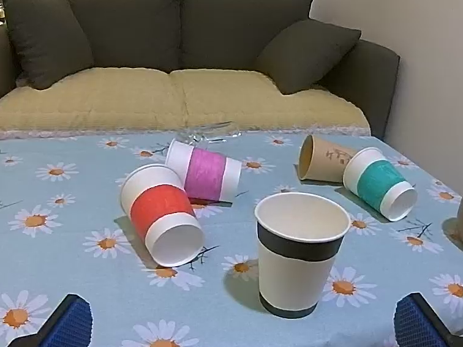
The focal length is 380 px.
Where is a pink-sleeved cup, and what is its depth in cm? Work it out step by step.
Pixel: (206, 171)
Edge pixels: (164, 164), (237, 186)
Size in pixels = √((237 − 164)² + (186 − 164)²) = 76 px
True size ≈ 9.2 cm
Distance from the camera = focal length × true size ÷ size in pixels = 380 × 9.2 ÷ 76 = 46.0 cm
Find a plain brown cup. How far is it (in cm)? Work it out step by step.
Pixel: (326, 158)
Edge pixels: (317, 182), (332, 142)
Size in pixels = √((332 − 317)² + (182 − 142)²) = 43 px
True size ≈ 6.3 cm
Distance from the camera = focal length × true size ÷ size in pixels = 380 × 6.3 ÷ 43 = 55.7 cm
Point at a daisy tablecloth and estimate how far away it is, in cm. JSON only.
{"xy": [59, 273], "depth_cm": 32.4}
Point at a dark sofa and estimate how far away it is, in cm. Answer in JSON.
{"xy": [176, 65], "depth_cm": 141.1}
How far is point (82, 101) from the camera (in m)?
0.935
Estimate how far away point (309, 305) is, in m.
0.309
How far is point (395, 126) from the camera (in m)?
1.150
